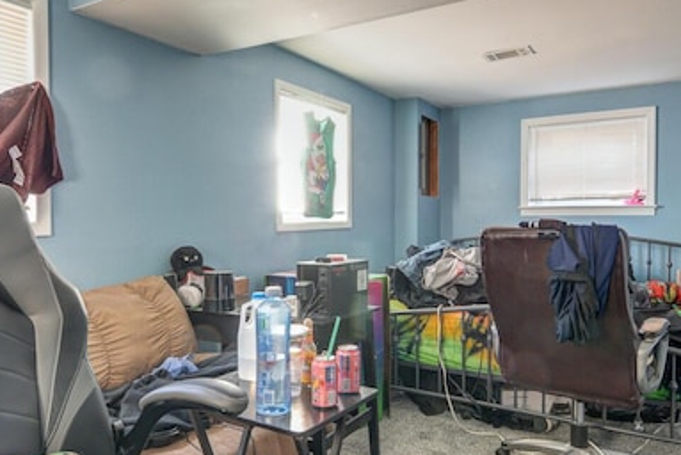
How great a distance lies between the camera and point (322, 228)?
13.8ft

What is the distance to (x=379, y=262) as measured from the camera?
5036 mm

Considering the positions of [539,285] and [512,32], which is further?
[512,32]

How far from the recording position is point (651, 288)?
3970 mm

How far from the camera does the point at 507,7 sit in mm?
3080

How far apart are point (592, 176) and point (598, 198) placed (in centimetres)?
20

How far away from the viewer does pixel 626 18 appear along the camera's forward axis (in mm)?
3253

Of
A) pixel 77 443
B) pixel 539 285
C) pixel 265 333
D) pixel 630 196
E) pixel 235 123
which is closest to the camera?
pixel 77 443

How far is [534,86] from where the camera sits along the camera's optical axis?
485cm

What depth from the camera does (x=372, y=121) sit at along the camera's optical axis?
16.0 feet

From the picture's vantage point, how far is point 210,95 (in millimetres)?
3202

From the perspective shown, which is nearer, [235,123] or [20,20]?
[20,20]

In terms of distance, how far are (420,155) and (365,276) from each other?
2.48 m

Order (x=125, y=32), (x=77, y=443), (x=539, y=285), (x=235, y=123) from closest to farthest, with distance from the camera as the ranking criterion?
(x=77, y=443) → (x=539, y=285) → (x=125, y=32) → (x=235, y=123)

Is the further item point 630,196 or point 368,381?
point 630,196

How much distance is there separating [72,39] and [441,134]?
13.2 feet

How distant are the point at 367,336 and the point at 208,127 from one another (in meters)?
1.53

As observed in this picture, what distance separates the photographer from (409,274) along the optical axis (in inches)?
149

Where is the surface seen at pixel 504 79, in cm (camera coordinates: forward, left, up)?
(461, -138, 125)

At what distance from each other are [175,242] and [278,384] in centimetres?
176

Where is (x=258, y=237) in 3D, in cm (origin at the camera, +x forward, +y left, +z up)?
(356, 54, -6)

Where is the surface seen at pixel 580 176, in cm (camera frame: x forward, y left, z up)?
(513, -224, 48)

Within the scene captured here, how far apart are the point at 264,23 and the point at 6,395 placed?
1.98 m
